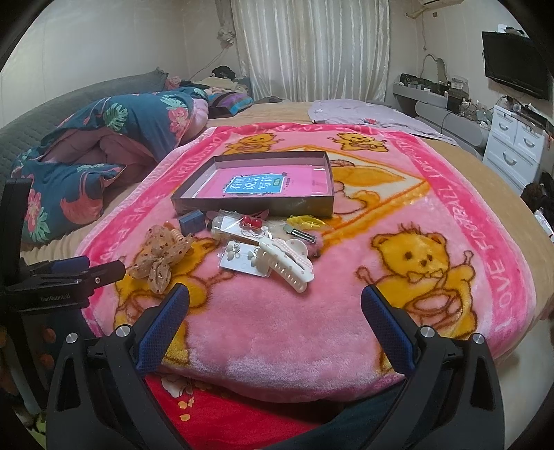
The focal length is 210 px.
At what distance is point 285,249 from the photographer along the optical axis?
25.0 centimetres

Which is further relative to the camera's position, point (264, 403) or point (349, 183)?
point (349, 183)

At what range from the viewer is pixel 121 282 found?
0.264m

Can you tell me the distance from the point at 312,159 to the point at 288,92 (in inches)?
99.76

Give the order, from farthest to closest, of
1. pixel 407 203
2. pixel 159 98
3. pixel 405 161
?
1. pixel 159 98
2. pixel 405 161
3. pixel 407 203

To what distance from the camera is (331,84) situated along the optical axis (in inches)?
89.96

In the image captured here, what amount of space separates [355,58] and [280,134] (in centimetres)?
245.6

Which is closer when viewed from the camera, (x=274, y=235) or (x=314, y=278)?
(x=314, y=278)

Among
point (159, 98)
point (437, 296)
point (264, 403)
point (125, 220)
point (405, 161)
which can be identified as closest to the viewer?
point (437, 296)

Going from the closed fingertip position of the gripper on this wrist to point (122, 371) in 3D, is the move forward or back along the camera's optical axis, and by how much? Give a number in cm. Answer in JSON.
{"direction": "back", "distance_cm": 8.4}

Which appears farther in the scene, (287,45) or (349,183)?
(287,45)

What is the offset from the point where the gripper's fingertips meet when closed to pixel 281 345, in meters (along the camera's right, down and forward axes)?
(0.006, 0.092, 0.077)

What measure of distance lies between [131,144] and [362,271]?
2.472 ft

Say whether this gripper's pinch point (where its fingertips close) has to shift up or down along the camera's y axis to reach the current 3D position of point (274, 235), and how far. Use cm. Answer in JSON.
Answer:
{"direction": "up", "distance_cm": 2.5}

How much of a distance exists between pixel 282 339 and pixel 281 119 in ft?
3.551

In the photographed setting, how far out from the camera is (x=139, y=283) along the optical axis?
10.42 inches

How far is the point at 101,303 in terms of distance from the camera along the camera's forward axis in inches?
9.81

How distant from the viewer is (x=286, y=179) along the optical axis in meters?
0.460

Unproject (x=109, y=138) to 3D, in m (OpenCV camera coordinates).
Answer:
(-0.583, -0.312, 0.531)

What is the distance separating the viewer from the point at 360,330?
0.203m

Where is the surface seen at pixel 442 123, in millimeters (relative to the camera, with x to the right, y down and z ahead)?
(1612, -1006, 1379)

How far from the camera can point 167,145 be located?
2.073ft

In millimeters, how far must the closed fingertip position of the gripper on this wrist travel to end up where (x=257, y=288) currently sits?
125

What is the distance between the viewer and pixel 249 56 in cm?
212.8

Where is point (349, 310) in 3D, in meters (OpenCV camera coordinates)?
(0.084, 0.094, 0.217)

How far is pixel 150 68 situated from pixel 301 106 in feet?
5.782

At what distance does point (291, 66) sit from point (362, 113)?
1.812 metres
